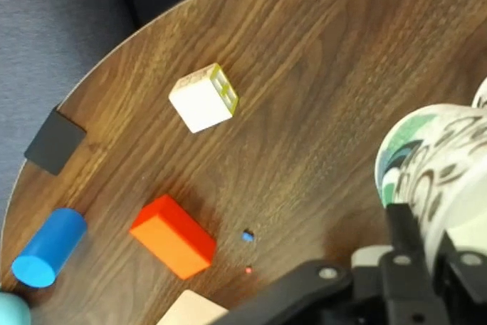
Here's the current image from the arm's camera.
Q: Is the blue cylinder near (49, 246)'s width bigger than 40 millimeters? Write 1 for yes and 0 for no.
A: 0
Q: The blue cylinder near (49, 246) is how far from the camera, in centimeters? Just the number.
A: 38.0
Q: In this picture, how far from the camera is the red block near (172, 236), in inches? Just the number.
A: 15.3
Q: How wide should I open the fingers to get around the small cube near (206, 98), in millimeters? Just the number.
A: 39
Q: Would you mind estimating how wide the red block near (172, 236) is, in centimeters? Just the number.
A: 3.9
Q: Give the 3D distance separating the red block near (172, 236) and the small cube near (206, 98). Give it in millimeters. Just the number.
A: 117
